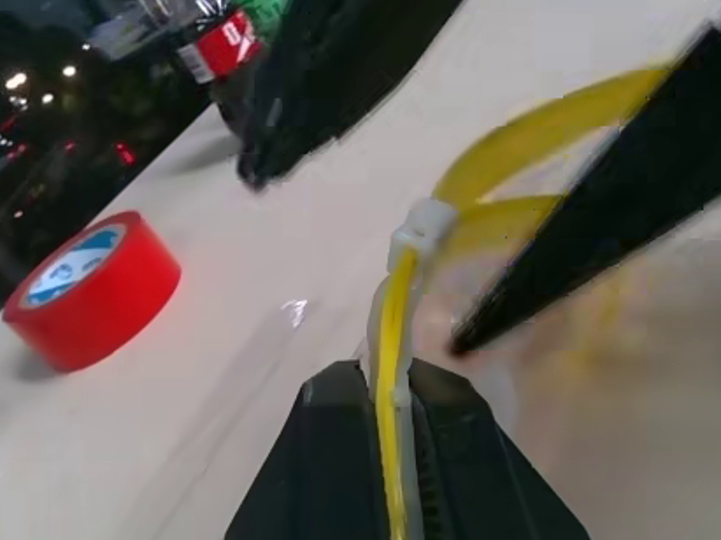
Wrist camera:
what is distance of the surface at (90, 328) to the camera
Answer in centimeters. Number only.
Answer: 38.3
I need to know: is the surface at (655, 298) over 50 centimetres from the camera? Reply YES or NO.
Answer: NO
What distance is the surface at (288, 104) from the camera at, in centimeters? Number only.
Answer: 10.4
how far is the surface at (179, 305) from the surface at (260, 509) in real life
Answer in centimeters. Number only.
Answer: 33.8
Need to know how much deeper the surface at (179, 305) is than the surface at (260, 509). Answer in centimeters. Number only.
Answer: 32.5
